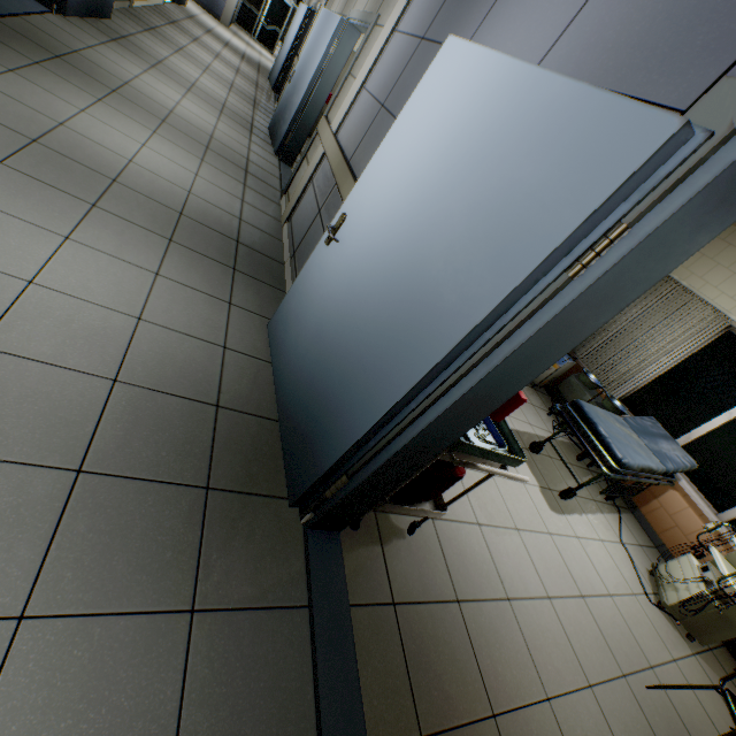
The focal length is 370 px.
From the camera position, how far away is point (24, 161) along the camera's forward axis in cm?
246

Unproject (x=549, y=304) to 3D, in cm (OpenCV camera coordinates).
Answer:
(56, -20, 114)

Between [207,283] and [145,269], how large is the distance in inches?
16.3

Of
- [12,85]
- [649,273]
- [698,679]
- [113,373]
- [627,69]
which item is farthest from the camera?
[698,679]

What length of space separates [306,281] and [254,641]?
6.27 ft

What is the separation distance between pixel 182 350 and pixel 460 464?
5.59ft

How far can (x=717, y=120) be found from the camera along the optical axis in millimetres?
899

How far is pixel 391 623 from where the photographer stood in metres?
1.83

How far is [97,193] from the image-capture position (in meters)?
2.69

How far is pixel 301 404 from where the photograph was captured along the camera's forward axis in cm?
205

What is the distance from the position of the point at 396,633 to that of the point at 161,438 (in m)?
1.48

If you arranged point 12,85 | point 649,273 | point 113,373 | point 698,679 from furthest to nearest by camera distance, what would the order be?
point 698,679
point 12,85
point 113,373
point 649,273

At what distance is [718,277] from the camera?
4.97 metres

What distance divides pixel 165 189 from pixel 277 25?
18592mm

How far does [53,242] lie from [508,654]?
11.7ft

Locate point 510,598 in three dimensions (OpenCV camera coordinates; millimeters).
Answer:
(944, 1533, 2447)

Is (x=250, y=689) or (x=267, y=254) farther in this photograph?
(x=267, y=254)

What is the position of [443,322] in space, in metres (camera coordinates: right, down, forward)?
(0.28, -0.17, 1.35)

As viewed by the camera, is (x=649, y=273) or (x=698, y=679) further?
(x=698, y=679)

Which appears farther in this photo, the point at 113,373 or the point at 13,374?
the point at 113,373

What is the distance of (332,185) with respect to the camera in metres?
3.31

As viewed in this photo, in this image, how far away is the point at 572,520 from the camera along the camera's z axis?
374 cm

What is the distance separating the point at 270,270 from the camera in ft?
11.4
